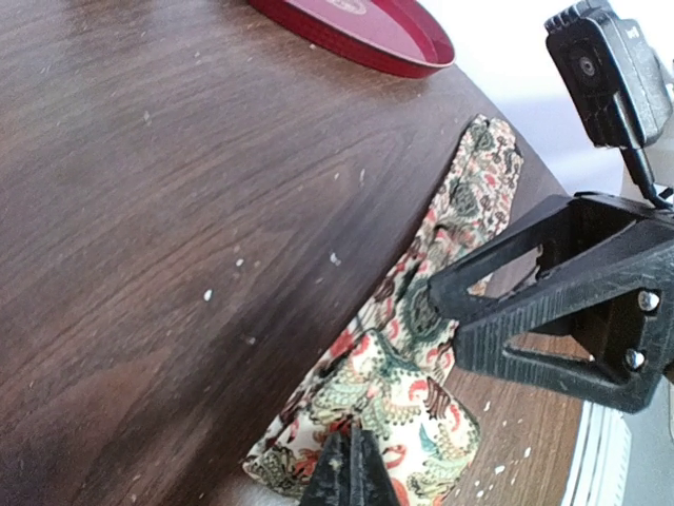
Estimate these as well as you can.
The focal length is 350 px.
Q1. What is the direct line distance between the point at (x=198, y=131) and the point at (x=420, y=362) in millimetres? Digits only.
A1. 167

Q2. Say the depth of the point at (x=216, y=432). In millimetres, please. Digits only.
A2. 116

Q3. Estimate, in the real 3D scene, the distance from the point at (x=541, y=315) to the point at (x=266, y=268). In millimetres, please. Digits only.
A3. 114

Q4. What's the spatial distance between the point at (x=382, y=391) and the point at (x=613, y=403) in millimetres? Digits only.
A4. 84

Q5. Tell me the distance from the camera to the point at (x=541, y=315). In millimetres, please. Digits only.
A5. 92

